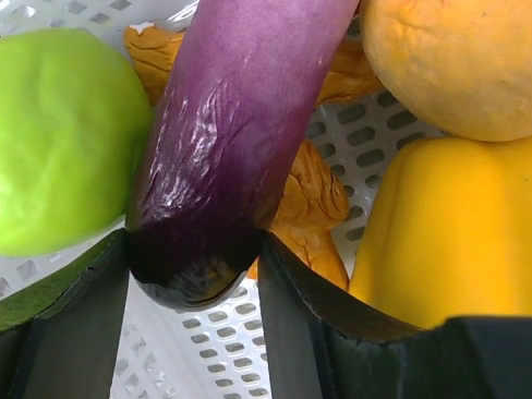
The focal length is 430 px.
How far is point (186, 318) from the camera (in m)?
0.221
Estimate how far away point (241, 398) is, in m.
0.228
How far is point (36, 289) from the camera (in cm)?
9.3
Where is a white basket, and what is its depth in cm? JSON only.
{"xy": [193, 394], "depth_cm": 23.6}
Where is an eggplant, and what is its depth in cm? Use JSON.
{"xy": [278, 3], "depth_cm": 9.7}
